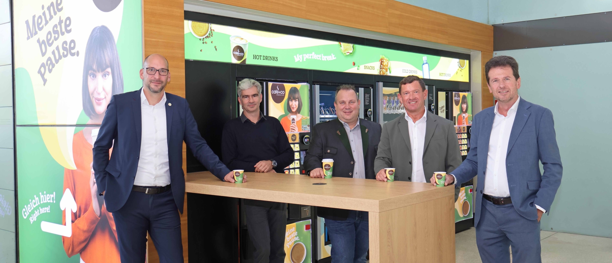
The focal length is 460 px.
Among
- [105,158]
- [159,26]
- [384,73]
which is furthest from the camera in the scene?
[384,73]

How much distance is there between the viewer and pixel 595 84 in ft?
20.7

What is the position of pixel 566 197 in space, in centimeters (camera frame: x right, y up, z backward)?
(375, -95, -656)

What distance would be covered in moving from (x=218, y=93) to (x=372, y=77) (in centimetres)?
207

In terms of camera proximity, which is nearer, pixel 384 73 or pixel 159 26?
pixel 159 26

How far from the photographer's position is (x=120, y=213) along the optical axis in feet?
9.91

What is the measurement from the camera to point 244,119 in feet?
12.7

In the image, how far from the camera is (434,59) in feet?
20.8

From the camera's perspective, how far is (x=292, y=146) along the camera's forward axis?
4719 mm

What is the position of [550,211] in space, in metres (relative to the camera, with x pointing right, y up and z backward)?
(3.61, -1.18, -6.73)

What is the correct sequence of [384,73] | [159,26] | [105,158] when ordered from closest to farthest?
[105,158] < [159,26] < [384,73]

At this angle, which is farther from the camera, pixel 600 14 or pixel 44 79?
pixel 600 14

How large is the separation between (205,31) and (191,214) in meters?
1.61

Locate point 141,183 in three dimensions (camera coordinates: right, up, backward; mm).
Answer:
(-1099, -349, -3047)

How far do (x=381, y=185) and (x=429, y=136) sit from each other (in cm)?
74

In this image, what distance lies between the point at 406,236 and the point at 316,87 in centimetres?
271

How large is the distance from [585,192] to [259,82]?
502 centimetres

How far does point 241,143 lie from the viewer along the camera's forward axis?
381 centimetres

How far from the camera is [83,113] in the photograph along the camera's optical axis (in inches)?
149

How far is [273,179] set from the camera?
10.7 feet

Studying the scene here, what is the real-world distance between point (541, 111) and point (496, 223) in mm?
729

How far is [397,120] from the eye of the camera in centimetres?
350

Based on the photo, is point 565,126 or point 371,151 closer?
point 371,151
